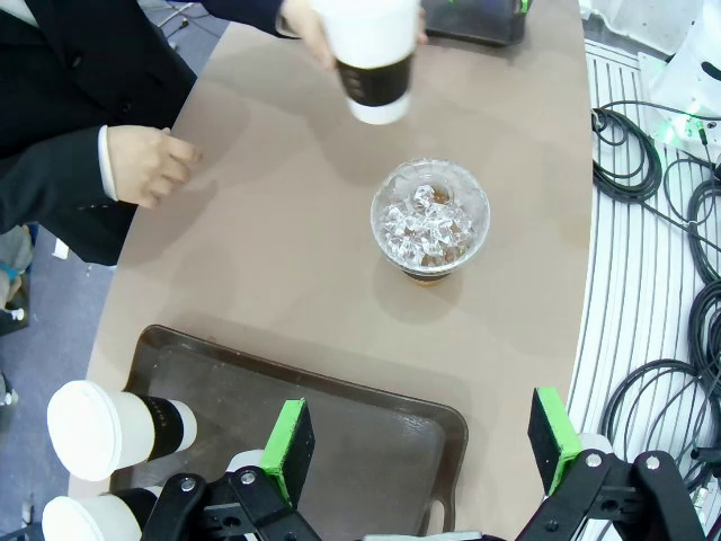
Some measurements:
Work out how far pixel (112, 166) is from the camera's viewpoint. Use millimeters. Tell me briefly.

Approximately 355 millimeters.

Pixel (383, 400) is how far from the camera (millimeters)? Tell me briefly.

About 408 millimeters.

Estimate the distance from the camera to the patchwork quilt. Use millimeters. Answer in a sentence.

I don't see a patchwork quilt.

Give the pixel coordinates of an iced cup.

(430, 220)

